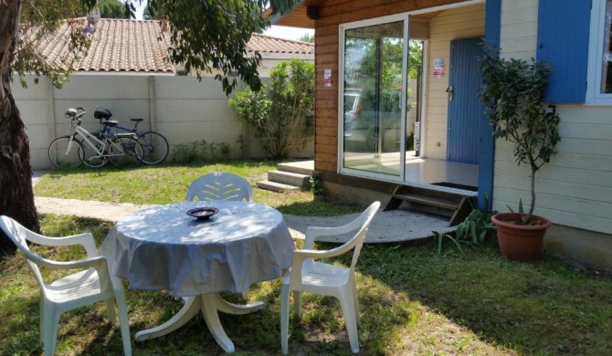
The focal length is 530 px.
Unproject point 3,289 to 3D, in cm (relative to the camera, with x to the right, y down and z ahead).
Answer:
(-238, 88, 415)

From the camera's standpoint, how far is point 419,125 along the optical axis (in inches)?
350

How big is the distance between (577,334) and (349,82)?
460 cm

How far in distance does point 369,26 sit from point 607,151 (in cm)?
340

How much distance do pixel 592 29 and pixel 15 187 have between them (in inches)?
204

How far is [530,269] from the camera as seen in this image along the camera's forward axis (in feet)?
14.2

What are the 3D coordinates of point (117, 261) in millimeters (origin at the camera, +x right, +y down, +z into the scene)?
(-1111, 492, 3111)

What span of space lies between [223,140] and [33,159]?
3631mm

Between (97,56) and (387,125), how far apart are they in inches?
366

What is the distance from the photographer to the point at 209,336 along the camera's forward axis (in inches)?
133

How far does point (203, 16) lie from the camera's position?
486 cm

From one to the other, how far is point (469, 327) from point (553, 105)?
7.59ft

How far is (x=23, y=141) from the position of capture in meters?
4.96

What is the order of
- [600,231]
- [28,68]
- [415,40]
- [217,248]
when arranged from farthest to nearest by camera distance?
[415,40], [28,68], [600,231], [217,248]

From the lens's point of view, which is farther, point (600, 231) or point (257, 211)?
point (600, 231)

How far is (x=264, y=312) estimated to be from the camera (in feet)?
12.3

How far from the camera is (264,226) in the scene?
3.24 meters

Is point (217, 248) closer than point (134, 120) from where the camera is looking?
Yes

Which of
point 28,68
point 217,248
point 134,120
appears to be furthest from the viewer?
point 134,120

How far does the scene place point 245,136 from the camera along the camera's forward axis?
11344 mm

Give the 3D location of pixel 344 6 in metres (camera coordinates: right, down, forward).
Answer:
(0.51, -2.26, 6.96)

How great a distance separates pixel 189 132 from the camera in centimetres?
1091

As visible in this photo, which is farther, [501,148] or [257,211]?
[501,148]
